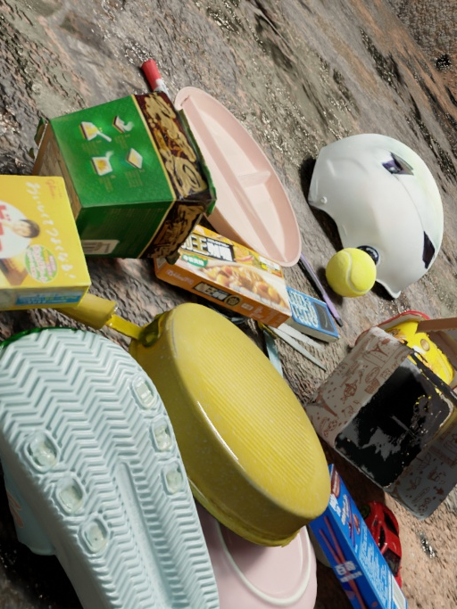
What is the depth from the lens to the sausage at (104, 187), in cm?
73.5
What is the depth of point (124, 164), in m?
0.604
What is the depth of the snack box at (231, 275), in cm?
80.2
